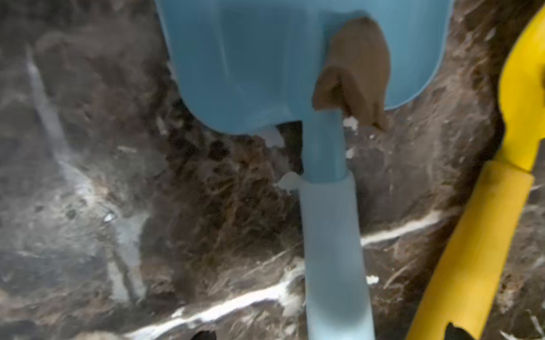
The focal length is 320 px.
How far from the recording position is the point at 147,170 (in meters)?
0.096

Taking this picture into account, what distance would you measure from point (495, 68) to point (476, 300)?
8.2 centimetres

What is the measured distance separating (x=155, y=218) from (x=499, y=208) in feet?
0.389

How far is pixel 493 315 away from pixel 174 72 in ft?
0.622

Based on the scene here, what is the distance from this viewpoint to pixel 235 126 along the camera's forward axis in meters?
0.089

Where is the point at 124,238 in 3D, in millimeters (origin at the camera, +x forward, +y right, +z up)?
(103, -42, -19)

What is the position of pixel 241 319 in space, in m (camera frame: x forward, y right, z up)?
(0.124, -0.010, -0.052)

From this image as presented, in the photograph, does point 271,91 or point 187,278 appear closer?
point 271,91

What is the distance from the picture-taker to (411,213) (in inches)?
4.75

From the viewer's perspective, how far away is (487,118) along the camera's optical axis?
0.110 meters

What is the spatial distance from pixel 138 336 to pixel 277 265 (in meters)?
0.051

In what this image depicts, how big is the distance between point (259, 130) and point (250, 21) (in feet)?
0.094

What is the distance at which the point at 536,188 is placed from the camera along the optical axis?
0.424 feet

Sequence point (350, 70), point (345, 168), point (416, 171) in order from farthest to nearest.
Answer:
point (416, 171) > point (345, 168) > point (350, 70)

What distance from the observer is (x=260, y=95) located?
88mm

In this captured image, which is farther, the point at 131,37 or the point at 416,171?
the point at 416,171

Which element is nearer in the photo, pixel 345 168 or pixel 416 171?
pixel 345 168

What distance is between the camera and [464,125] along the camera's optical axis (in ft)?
0.360

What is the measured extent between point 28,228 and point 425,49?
118 millimetres

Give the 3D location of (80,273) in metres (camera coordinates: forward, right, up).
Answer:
(0.105, -0.055, -0.028)

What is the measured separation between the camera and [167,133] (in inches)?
3.68

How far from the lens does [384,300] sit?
0.445 feet

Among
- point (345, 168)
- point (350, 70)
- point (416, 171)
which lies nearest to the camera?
point (350, 70)
